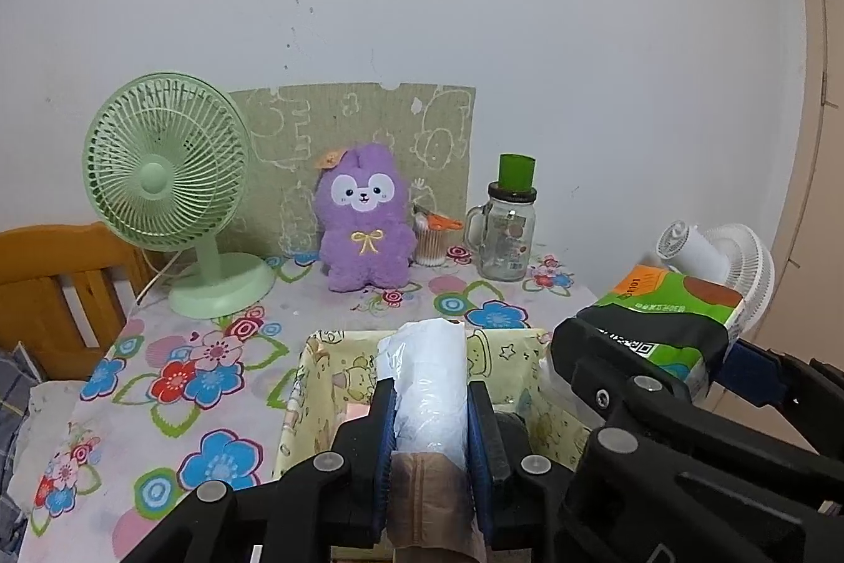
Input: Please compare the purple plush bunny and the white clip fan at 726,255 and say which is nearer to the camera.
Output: The purple plush bunny
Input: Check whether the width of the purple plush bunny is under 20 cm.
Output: Yes
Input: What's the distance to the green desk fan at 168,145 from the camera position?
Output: 30.6 cm
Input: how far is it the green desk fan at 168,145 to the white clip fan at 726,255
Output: 94.2 cm
